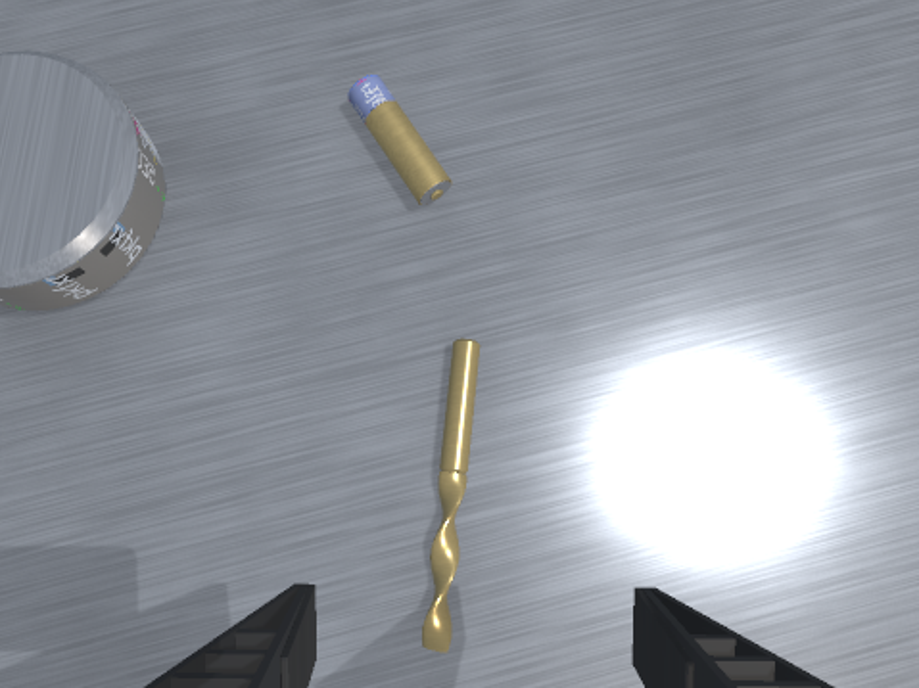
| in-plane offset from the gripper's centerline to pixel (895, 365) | 6.0 in to the right and 1.8 in up |
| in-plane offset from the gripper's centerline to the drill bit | 0.1 in to the left and 0.3 in up |
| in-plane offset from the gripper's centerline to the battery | 0.8 in to the left and 4.9 in up |
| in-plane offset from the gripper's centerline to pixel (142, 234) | 4.3 in to the left and 3.6 in up |
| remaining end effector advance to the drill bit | 3.2 in |
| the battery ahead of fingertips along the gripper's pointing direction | 4.3 in |
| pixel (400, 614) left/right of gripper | left |
